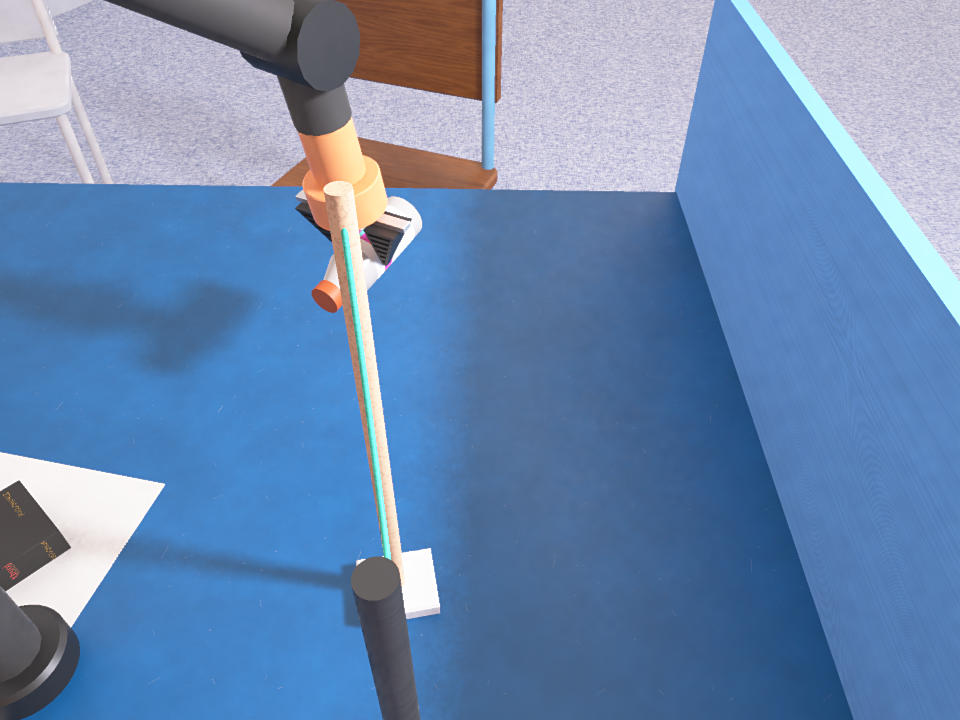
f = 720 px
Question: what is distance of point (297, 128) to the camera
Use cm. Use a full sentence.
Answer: From where the picture was taken, point (297, 128) is about 59.0 centimeters away.

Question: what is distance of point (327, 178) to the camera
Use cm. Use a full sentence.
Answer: From where the picture was taken, point (327, 178) is about 62.0 centimeters away.

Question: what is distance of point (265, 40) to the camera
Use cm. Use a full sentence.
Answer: From where the picture was taken, point (265, 40) is about 50.1 centimeters away.

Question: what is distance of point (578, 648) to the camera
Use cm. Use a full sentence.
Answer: From where the picture was taken, point (578, 648) is about 60.3 centimeters away.

